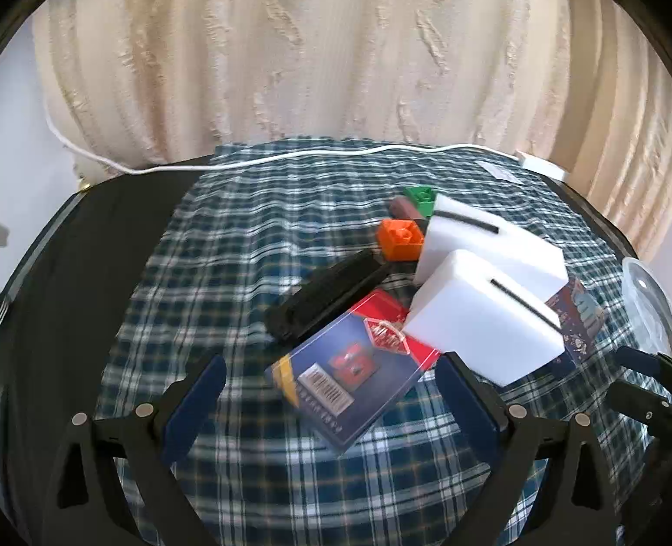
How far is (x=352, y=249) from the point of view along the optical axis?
0.757ft

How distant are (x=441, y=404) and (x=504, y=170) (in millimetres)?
488

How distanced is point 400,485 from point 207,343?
0.147 metres

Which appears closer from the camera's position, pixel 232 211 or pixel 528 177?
pixel 232 211

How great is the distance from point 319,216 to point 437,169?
23.9 cm

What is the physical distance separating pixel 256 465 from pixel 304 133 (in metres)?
0.475

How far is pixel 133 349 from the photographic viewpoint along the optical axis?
0.482 feet

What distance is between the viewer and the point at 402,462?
0.113 m

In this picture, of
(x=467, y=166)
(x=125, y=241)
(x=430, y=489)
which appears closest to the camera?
(x=430, y=489)

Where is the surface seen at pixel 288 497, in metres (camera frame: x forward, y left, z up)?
(0.098, 0.023, -0.113)

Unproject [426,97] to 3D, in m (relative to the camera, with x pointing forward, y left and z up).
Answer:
(0.387, -0.166, 0.317)

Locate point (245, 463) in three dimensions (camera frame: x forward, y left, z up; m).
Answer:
(0.108, 0.047, -0.100)

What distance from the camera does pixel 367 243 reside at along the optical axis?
0.237 metres

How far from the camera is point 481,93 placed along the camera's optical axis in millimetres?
366

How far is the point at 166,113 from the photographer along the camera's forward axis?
33.1 centimetres

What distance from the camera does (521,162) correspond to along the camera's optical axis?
47.0 cm

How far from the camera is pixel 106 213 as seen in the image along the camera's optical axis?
0.280 metres

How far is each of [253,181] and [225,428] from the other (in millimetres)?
293

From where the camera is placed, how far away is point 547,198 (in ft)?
1.196

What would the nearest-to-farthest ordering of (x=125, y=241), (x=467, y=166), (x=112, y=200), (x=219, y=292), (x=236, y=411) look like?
(x=236, y=411) < (x=219, y=292) < (x=125, y=241) < (x=112, y=200) < (x=467, y=166)

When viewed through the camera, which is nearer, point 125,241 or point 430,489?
point 430,489

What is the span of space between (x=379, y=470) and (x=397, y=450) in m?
0.015

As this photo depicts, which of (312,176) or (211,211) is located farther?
(312,176)
